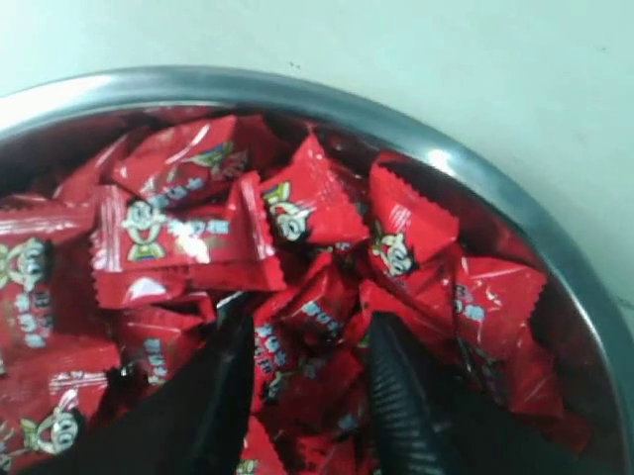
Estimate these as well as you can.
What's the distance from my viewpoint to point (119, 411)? around 0.145 m
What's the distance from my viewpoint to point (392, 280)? around 0.127 m
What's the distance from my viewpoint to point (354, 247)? around 0.136 m
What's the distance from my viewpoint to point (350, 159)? around 0.124 m
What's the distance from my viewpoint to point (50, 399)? around 0.135 m
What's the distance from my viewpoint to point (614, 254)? around 0.154 m
